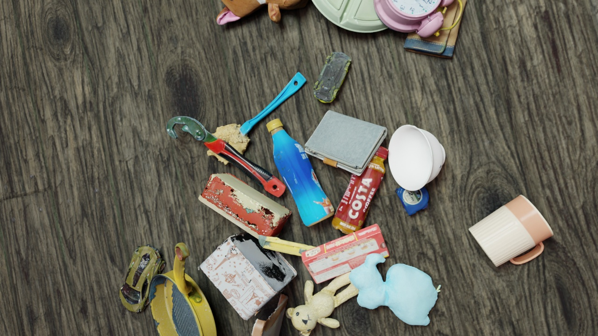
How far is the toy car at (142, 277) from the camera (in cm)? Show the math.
Edges: (155, 247), (126, 308)
Physical size ≈ 14.7 cm
Size in the image = √((155 - 126)² + (308 - 247)²) = 68 px
Focal length ≈ 430 px
Distance = focal length × physical size / size in the image = 430 × 14.7 / 68 = 93.0 cm
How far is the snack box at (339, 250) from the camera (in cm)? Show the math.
Edges: (306, 268), (384, 238)
Physical size ≈ 15.5 cm
Size in the image = √((384 - 306)² + (268 - 238)²) = 84 px
Distance = focal length × physical size / size in the image = 430 × 15.5 / 84 = 79.3 cm
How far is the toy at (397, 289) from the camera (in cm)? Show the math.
Edges: (350, 272), (434, 304)
Physical size ≈ 16.7 cm
Size in the image = √((434 - 350)² + (304 - 272)²) = 90 px
Distance = focal length × physical size / size in the image = 430 × 16.7 / 90 = 79.8 cm
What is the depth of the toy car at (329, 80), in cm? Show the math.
Edges: (343, 53), (320, 101)
Physical size ≈ 10.6 cm
Size in the image = √((343 - 320)² + (101 - 53)²) = 53 px
Distance = focal length × physical size / size in the image = 430 × 10.6 / 53 = 86.0 cm
